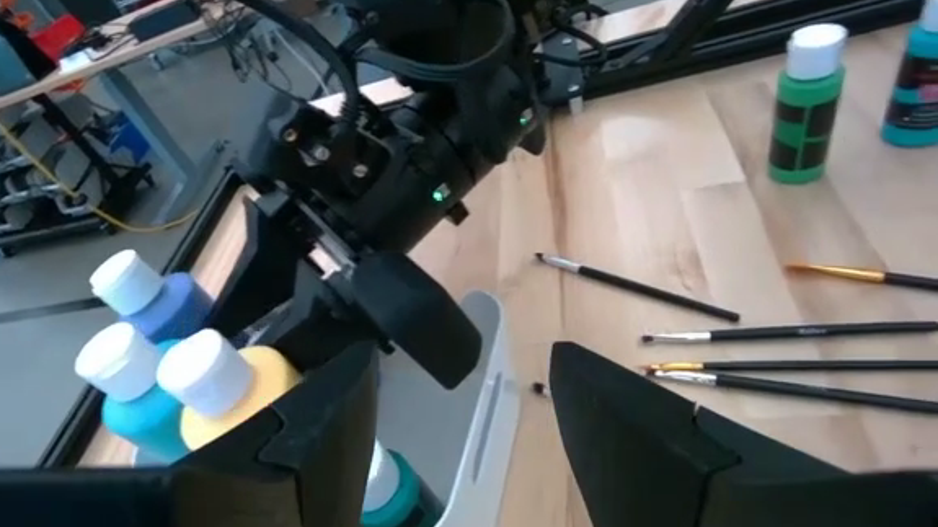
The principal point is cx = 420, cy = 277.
where is the bottle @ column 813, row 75 relative to the camera? answer as x, y, z in millimetres, using x right, y up, z backward.
(236, 121, -314)
